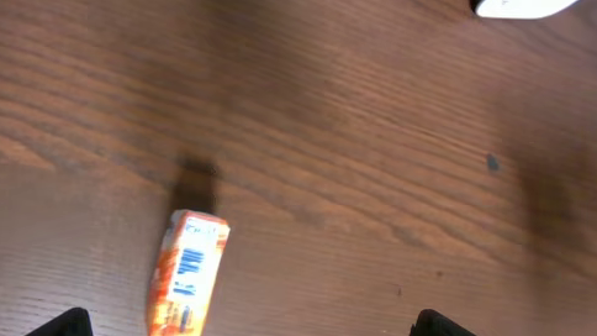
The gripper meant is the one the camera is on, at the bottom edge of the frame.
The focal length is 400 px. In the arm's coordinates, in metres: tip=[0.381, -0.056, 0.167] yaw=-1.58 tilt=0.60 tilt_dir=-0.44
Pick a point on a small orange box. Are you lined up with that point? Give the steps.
Small orange box: at (197, 234)
Going straight down, the gripper lands at: (183, 271)
Offset right in the image ≈ 0.007 m
Offset up in the image ≈ 0.020 m
Image right, in the arm's axes = (cos(yaw), sin(yaw)) = (cos(-1.58), sin(-1.58)) = (-0.009, -1.000)
Image up, in the arm's axes = (-sin(yaw), cos(yaw)) = (1.000, -0.009)
Move = offset right · image right + offset up · image up = 0.007 · (-0.009, -1.000) + 0.020 · (1.000, -0.009) = (0.020, -0.007) m
Target = tip + move = (0.381, -0.056) + (0.020, -0.007) = (0.401, -0.063) m
Length of the move = √(0.020² + (-0.007)²) = 0.021 m
Lined up (within 0.02 m)? 0.021 ≥ 0.02, so no
